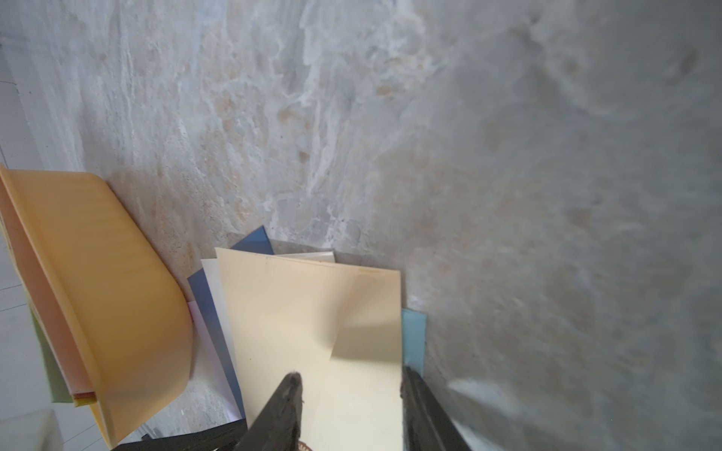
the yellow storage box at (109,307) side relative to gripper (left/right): left
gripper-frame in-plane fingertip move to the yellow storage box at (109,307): left: 0.170 meters, down: 0.032 meters
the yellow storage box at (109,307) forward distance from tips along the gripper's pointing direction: 0.075 meters
